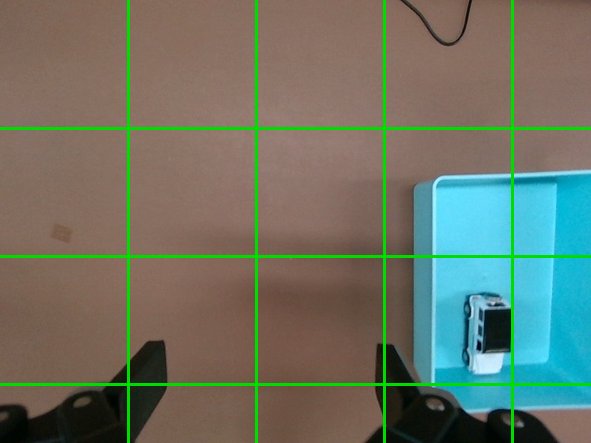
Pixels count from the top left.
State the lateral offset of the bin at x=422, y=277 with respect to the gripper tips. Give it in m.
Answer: 0.189 m to the right
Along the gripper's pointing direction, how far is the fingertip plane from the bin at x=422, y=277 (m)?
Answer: 0.331 m
